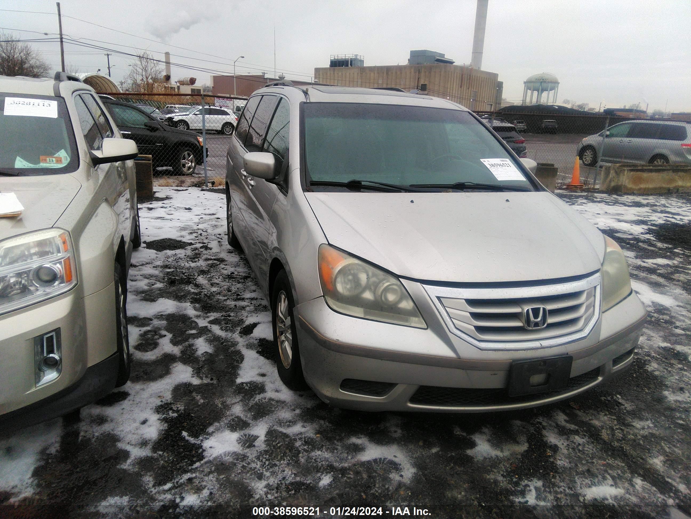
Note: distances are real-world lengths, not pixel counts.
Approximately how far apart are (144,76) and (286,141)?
4801 centimetres

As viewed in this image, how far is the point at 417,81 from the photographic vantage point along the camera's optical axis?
194 feet

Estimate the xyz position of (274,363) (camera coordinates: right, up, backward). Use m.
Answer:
(-0.46, -0.68, -3.10)

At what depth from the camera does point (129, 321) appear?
3.57 m

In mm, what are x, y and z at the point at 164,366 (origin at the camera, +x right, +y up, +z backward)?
(-1142, -673, -2996)

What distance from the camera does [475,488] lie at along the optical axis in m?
2.12

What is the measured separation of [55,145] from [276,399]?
6.53 feet

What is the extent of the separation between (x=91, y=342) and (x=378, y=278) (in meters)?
1.31

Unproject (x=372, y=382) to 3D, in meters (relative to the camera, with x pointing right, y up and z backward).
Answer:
(0.12, -0.56, -2.17)

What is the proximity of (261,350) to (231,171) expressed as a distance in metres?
2.24

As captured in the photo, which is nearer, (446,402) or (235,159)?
(446,402)

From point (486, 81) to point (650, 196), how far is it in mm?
72525

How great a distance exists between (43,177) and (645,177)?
12.0 metres

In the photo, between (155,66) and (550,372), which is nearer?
(550,372)

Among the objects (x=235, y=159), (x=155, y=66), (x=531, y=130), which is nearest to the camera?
(x=235, y=159)

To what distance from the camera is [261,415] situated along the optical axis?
8.34ft

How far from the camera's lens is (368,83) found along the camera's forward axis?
231 feet

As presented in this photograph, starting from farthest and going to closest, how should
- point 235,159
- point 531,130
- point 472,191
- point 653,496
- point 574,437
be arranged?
point 531,130
point 235,159
point 472,191
point 574,437
point 653,496

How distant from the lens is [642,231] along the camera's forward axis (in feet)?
23.3

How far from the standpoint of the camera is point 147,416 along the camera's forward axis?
250cm

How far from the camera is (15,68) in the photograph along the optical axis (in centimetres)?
4416

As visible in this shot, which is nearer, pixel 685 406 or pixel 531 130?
pixel 685 406

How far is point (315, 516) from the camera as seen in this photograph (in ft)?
6.38
